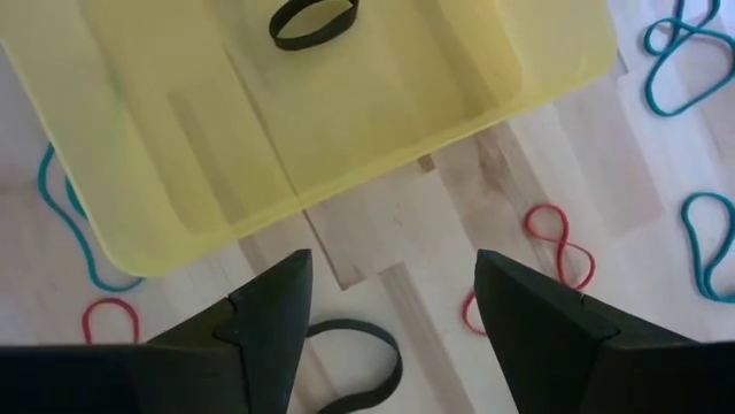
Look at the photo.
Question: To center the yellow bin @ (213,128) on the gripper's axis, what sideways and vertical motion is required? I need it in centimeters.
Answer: left 10.3 centimetres / up 2.1 centimetres

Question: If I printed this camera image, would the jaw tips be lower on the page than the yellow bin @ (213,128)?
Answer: yes

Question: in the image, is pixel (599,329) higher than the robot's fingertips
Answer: no

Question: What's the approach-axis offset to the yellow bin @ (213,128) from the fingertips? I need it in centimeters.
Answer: around 13.1 centimetres

